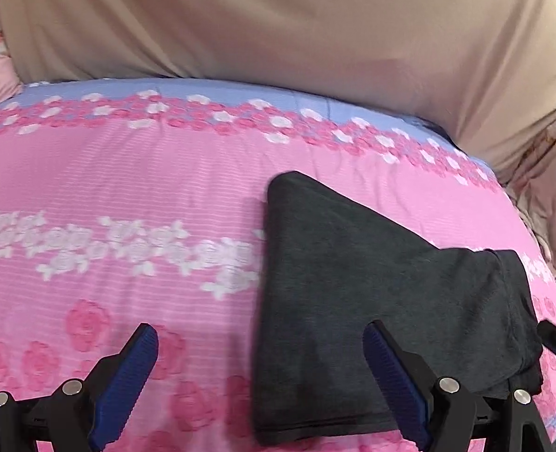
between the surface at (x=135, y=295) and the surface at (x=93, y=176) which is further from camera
The surface at (x=93, y=176)

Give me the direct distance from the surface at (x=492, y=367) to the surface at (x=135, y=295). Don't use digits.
Thirty-one centimetres

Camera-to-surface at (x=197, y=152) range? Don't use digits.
Thirty-two centimetres

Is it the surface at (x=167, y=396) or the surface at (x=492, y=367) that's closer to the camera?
The surface at (x=167, y=396)

